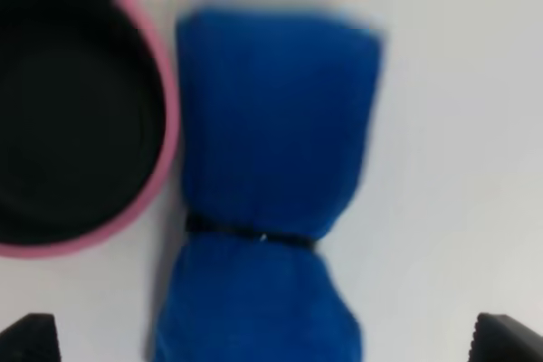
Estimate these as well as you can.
From the wrist camera, does the pink cup located at <53, 128> show up left or right of the gripper? left
Teleop check — nudging the hand 70 mm forward, would it still be short of the pink cup located at <53, 128>? Yes or no? Yes
I want to point straight at the pink cup located at <53, 128>. In my camera view, up or down? up
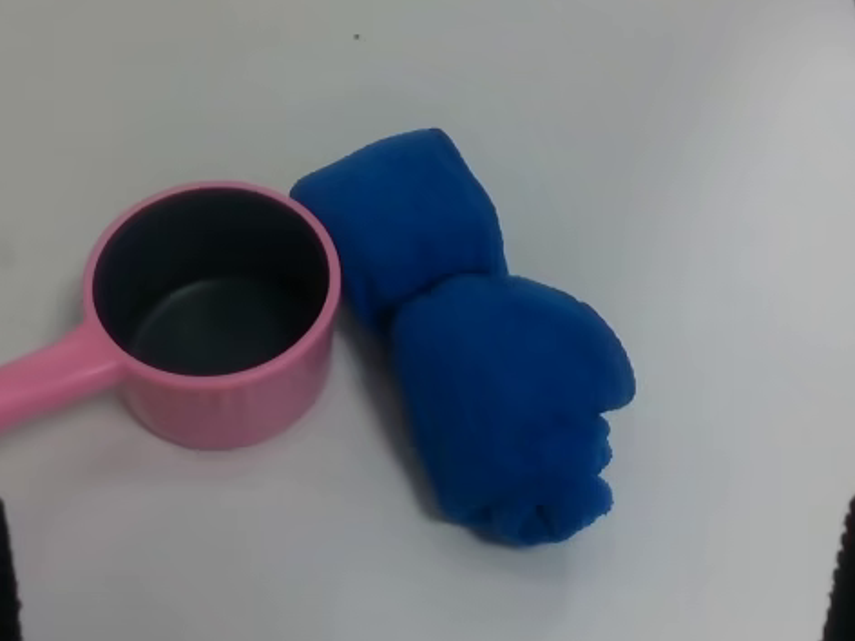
From the wrist camera, does the blue cloth located at <482, 339> show up left or right of the gripper? right
Teleop check — nudging the hand 200 mm forward, would it still be short of the pink saucepan located at <205, 314>? Yes or no? Yes
